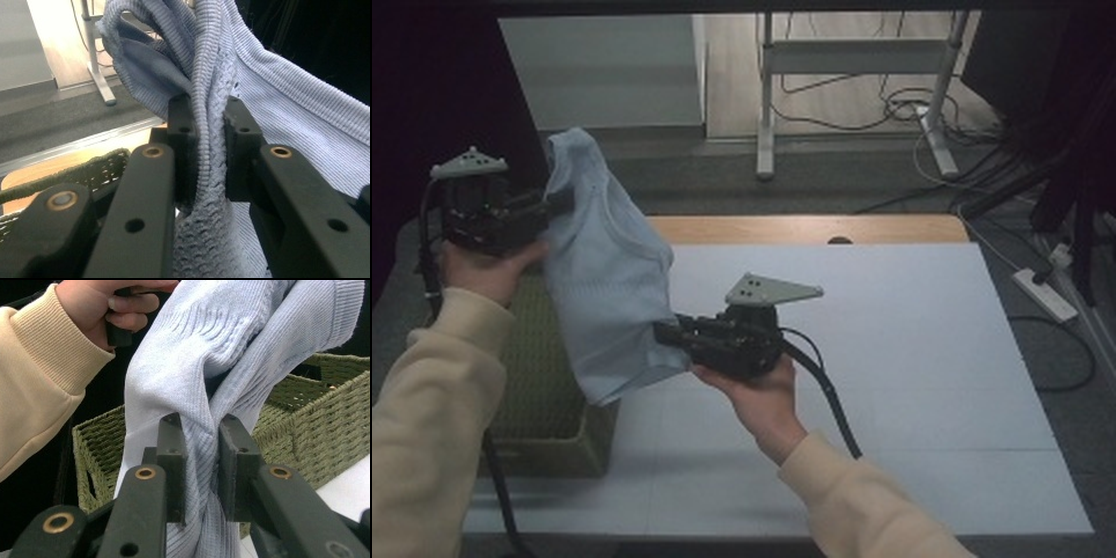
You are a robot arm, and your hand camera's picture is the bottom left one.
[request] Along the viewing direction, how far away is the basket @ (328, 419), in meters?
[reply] 0.288 m
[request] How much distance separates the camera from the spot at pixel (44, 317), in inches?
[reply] 8.0 in
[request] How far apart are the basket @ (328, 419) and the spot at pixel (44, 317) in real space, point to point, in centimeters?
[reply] 30.3 cm
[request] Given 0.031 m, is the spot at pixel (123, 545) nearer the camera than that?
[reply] No
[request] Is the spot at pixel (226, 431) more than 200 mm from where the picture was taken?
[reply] No
